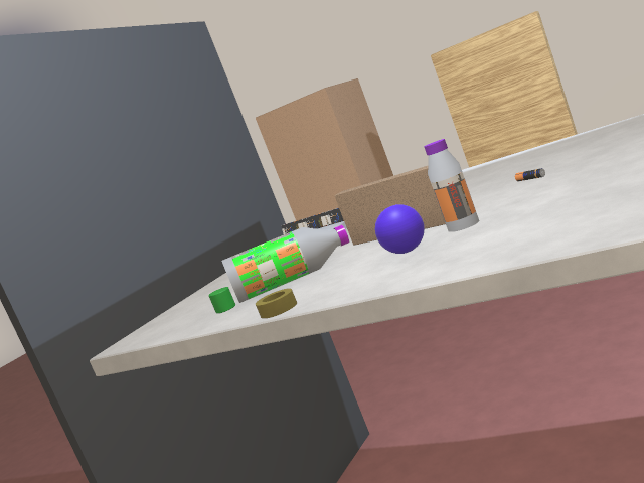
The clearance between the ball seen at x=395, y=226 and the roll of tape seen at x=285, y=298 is 5.3 in.
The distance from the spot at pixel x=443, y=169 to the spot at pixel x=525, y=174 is 9.3 in.
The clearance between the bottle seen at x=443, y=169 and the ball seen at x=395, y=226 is 1.4 in.
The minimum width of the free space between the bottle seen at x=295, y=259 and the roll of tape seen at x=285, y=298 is 3.3 in.
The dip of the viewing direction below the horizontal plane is 9°.
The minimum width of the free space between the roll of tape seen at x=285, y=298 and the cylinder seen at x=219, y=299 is 4.5 in.
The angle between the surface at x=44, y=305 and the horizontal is 90°.
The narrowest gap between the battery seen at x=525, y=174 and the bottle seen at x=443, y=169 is 7.0 in.
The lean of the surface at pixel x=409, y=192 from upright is 0°.
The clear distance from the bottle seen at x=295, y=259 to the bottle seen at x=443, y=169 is 6.0 in.
